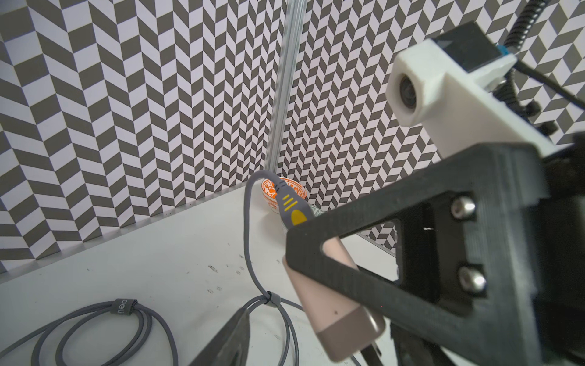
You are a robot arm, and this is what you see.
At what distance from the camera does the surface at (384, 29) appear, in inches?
Measured from the camera, the surface at (384, 29) is 17 in away.
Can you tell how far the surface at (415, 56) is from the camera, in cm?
Looking through the camera, the surface at (415, 56) is about 11 cm away.
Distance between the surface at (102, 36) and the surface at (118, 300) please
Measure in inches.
From the surface at (102, 36) to the surface at (118, 300) it is 13 in.
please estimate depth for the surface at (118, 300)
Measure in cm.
Seen from the camera, the surface at (118, 300) lies at a depth of 27 cm.
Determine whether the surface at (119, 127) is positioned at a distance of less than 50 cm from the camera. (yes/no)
yes
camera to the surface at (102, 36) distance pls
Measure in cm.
The surface at (102, 36) appears at a camera distance of 26 cm.
